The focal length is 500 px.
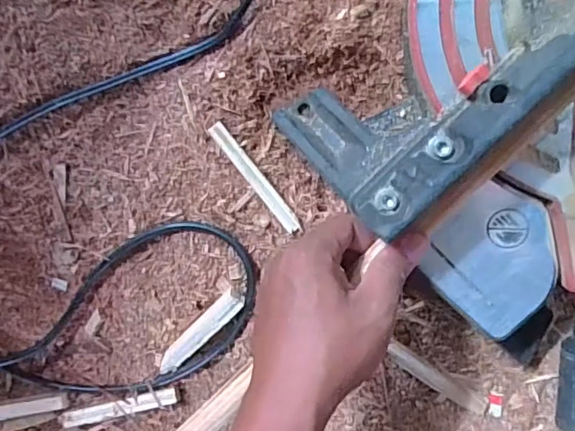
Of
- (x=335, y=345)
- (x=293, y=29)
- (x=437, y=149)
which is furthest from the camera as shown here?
(x=293, y=29)

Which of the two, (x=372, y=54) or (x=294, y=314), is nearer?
(x=294, y=314)

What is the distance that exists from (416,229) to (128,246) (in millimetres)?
255

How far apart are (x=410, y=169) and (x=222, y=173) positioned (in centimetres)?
17.2

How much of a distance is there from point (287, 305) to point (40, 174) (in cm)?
28.1

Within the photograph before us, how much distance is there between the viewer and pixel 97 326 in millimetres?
456

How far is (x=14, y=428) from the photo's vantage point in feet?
1.54

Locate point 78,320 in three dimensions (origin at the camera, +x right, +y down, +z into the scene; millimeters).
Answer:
(-192, 96, 460)

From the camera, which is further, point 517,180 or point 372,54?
point 372,54

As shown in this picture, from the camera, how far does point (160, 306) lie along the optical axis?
44.2cm

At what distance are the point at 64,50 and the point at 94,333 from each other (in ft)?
0.83

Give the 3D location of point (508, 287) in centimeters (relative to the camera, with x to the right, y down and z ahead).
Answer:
(15.2, 4.9, 34.3)

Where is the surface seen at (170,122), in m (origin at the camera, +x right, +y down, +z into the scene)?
(-0.100, -0.079, 0.428)

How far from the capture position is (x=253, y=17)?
40.0 centimetres

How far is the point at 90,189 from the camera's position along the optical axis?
444 mm

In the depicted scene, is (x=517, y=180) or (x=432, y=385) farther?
(x=432, y=385)

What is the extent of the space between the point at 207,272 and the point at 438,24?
26.2 centimetres

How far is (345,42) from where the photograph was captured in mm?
388

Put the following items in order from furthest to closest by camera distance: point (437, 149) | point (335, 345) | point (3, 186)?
point (3, 186)
point (437, 149)
point (335, 345)

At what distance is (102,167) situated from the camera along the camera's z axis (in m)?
0.44

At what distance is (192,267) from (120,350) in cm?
10.9

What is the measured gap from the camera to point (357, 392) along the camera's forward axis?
42.9cm

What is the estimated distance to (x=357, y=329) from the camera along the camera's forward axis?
284 mm
